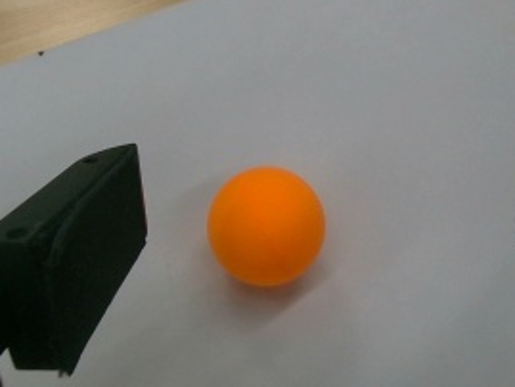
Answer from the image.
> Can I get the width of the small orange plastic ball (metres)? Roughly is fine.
approx. 0.04 meters
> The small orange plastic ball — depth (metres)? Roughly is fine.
approx. 0.13 meters
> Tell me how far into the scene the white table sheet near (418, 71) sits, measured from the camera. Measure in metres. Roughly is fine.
approx. 0.23 meters
